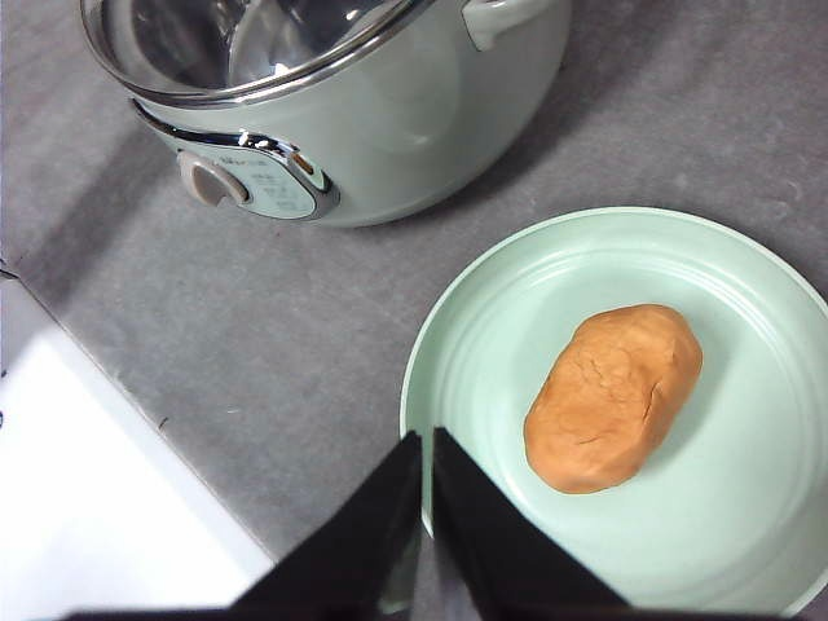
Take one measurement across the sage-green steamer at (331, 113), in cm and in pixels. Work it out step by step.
Physical size ≈ 20.3 cm
Edge pixels: (139, 113), (533, 113)
Size in the image = 533 − 139 = 394 px
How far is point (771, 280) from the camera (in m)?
0.26
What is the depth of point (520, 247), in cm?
30.5
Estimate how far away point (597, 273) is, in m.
0.30
